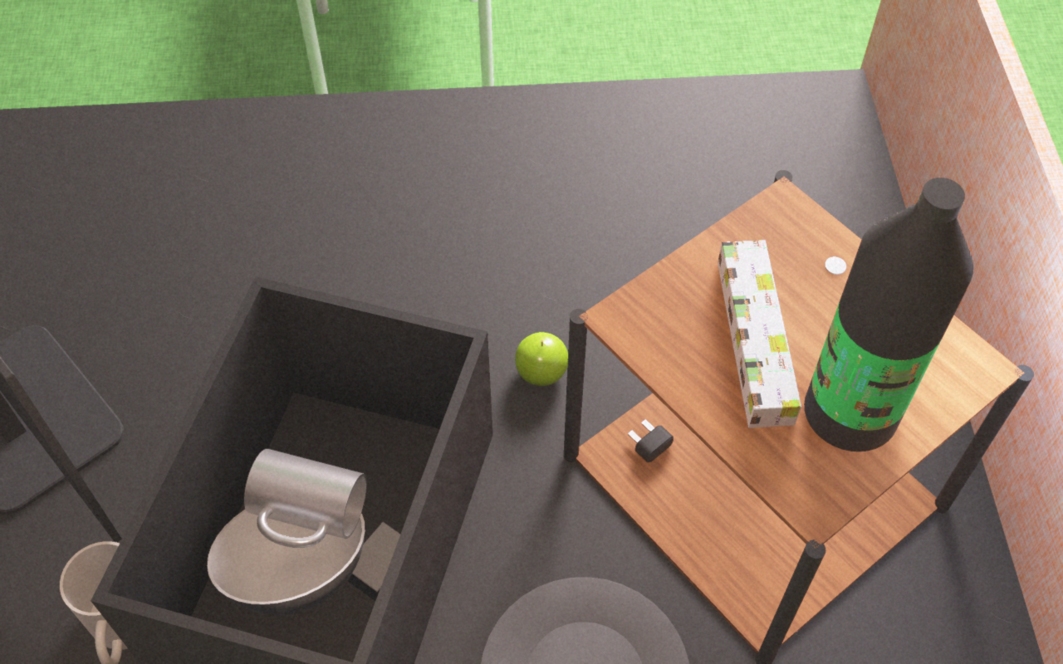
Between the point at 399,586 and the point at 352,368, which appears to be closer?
the point at 399,586

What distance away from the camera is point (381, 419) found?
147.3 centimetres

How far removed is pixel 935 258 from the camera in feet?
3.003

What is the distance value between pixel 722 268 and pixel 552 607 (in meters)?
0.412

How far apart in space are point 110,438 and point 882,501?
2.948 ft

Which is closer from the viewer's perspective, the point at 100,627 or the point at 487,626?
the point at 100,627

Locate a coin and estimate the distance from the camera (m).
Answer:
(835, 266), 1.242 m

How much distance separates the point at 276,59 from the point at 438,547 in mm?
1999

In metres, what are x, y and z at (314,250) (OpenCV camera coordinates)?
(-0.285, -0.107, 1.619)

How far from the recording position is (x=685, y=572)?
136.1 cm

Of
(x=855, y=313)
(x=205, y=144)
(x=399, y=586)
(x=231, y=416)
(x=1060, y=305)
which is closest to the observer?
(x=855, y=313)

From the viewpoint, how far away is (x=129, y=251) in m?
1.619

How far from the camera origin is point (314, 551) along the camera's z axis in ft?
4.441

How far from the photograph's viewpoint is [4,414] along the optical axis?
1.411 meters

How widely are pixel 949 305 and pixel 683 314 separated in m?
0.318

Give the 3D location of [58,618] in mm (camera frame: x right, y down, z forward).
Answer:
(-513, 311, 1338)

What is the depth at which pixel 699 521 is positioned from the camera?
1.395 metres

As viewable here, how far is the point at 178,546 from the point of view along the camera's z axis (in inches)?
49.48

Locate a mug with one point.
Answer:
[304, 497]
